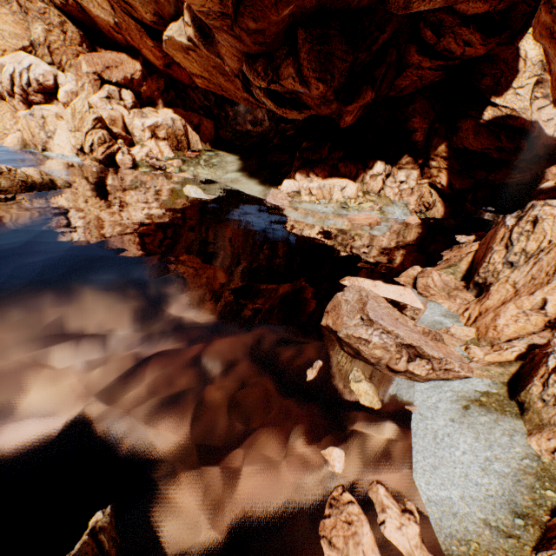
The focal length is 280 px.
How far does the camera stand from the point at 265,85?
31234 mm

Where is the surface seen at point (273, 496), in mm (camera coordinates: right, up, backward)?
(-111, -5081, -6465)

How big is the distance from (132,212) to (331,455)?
23.7m

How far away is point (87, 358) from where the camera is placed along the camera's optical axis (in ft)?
30.3

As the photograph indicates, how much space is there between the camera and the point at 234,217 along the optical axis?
26953mm

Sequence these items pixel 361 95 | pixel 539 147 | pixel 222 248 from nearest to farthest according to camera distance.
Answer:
pixel 222 248, pixel 361 95, pixel 539 147

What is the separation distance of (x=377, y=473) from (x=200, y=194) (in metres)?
31.4

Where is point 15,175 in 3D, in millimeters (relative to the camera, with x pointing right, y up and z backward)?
(-22200, 8623, -23484)

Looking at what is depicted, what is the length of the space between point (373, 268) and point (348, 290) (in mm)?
8337

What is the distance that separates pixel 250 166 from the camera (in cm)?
4788

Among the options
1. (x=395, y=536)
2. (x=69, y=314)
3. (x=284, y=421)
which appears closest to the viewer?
(x=395, y=536)

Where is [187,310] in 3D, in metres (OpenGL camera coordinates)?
(-4.05, -1.45, -12.41)

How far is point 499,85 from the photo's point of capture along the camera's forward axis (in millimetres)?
36688

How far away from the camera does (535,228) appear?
13.8 m

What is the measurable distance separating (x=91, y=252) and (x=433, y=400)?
59.9ft

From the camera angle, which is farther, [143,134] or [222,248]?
[143,134]

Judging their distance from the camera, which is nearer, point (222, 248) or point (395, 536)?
point (395, 536)

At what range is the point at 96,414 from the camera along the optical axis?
24.8 ft

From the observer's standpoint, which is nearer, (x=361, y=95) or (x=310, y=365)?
(x=310, y=365)

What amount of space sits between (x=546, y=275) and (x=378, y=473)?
37.4 feet

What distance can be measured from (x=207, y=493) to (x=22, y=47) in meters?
74.0

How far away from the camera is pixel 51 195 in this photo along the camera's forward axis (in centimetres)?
2491

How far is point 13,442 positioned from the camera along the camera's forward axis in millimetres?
6656
